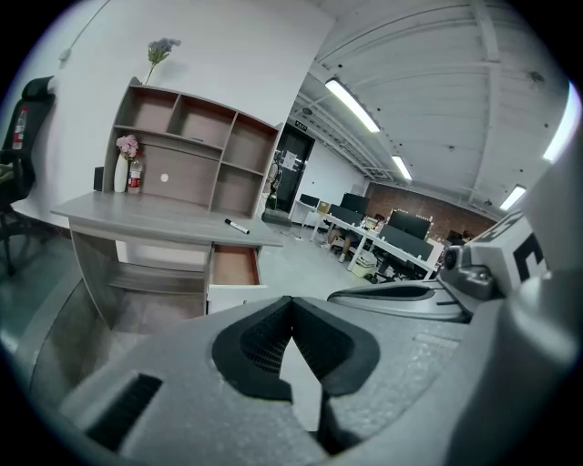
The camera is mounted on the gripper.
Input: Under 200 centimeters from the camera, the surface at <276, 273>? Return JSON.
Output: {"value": true}
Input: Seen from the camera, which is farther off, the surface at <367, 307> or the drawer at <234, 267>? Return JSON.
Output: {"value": "drawer at <234, 267>"}
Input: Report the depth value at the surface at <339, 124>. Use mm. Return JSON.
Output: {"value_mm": 2596}
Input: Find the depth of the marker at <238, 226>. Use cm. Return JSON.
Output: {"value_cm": 58.8}
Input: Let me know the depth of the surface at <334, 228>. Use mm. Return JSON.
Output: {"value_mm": 3099}
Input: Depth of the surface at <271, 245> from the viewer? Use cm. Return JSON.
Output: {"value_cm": 57.0}
